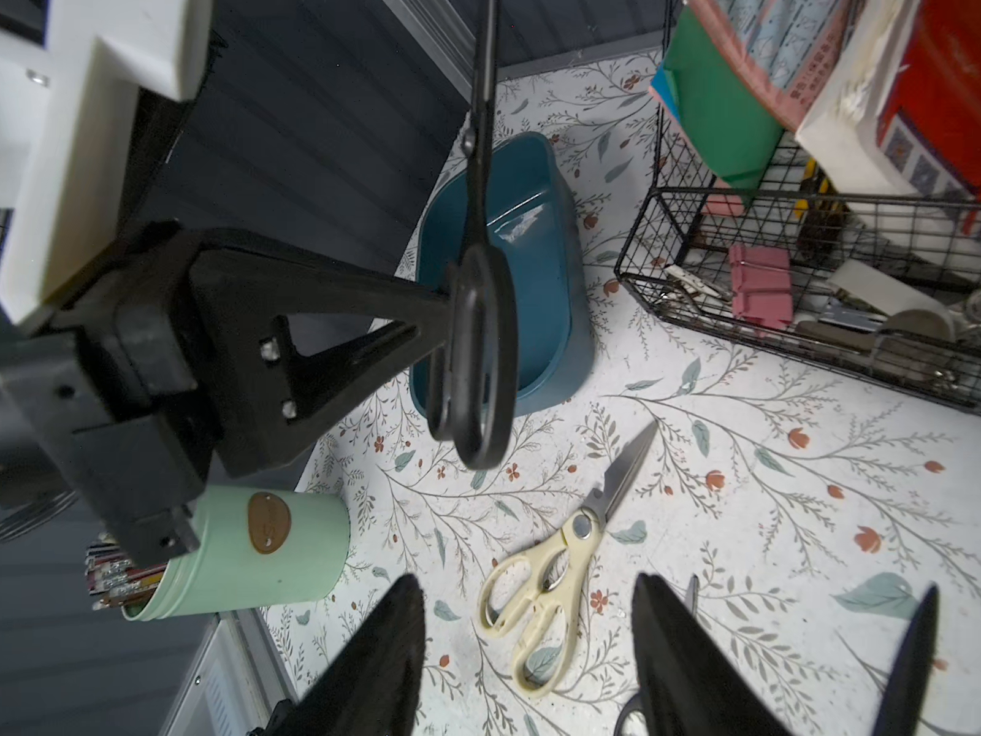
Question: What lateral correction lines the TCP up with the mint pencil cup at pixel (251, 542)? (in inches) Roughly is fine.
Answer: left: 10

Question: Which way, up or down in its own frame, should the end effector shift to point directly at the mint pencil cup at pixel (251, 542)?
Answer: down

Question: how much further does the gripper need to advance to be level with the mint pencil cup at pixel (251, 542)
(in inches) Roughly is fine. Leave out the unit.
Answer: 8

